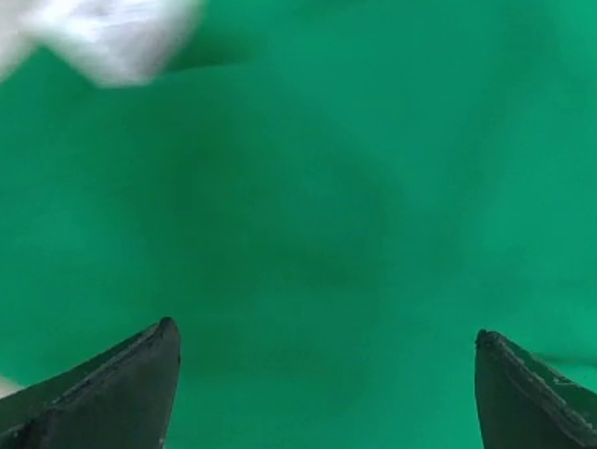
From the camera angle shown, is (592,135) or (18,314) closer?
(18,314)

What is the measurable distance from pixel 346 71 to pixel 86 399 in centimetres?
13.4

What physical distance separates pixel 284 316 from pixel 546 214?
0.104 meters

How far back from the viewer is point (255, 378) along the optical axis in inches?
8.84

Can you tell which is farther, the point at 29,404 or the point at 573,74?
the point at 573,74

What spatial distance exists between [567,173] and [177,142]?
0.454 feet

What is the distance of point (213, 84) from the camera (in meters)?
0.192

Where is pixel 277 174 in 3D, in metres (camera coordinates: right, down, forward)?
(-0.006, -0.016, 0.204)

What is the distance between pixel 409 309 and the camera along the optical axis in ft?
0.752

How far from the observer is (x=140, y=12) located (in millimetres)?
182

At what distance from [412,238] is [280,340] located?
0.192ft

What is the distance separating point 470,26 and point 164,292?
13.2cm

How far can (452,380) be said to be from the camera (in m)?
0.244

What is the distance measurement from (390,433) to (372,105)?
129 mm

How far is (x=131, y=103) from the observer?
18.9cm

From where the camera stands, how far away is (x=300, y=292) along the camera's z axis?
0.712 feet

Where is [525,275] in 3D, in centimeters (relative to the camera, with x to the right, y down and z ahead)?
(8.7, 2.0, 23.5)

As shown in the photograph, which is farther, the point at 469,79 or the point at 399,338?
the point at 399,338

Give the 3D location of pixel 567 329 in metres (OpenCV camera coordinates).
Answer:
(0.110, 0.043, 0.248)

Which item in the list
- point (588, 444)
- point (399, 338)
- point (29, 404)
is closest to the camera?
point (588, 444)

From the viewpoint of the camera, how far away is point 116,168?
193 mm

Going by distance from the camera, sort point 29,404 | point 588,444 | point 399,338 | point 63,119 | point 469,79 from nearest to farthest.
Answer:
point 588,444 → point 29,404 → point 63,119 → point 469,79 → point 399,338

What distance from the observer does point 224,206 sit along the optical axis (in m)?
0.204
